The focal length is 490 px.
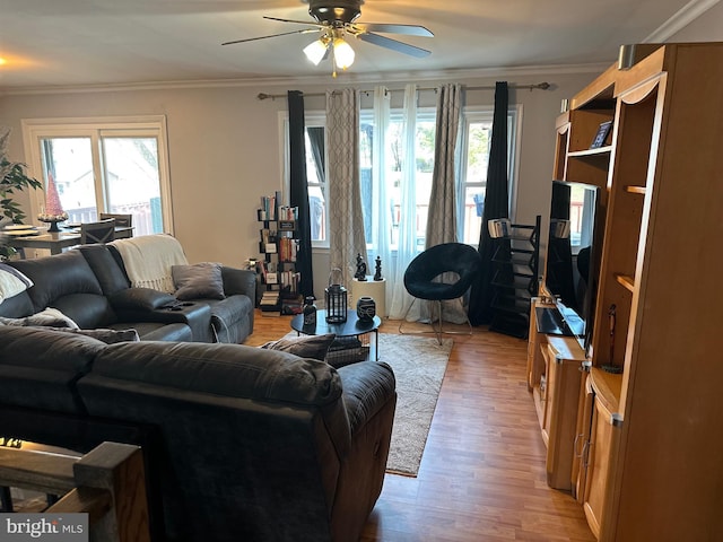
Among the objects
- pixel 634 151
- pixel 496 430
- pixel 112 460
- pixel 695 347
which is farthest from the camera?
pixel 496 430

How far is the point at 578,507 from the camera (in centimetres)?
229

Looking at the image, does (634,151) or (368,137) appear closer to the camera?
(634,151)

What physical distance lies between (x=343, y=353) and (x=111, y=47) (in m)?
3.36

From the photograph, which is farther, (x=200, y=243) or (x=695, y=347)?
(x=200, y=243)

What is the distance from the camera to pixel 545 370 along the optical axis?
3.04 metres

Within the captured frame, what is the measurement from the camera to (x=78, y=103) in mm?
6004

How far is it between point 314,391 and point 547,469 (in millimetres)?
1658

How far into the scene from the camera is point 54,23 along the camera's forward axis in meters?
3.35

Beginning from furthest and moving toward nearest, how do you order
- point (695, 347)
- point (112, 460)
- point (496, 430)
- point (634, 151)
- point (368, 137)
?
point (368, 137) > point (496, 430) > point (634, 151) > point (695, 347) > point (112, 460)

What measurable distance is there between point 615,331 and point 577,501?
2.83 feet

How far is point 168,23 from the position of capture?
330 cm

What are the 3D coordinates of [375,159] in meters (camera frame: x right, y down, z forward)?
(0.15, -1.18, 5.13)

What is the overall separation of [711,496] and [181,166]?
5702mm

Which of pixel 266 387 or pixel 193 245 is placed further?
pixel 193 245

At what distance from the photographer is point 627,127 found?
79.4 inches

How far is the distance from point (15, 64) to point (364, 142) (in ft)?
11.5

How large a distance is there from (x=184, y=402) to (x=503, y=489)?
1720mm

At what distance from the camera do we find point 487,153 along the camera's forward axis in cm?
499

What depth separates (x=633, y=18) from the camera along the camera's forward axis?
10.3 feet

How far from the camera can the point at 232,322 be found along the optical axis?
415cm

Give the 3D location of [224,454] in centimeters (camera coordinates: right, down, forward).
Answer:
(-42, 56, 147)

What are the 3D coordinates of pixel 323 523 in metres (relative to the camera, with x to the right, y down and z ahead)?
(-0.12, 0.79, 1.52)
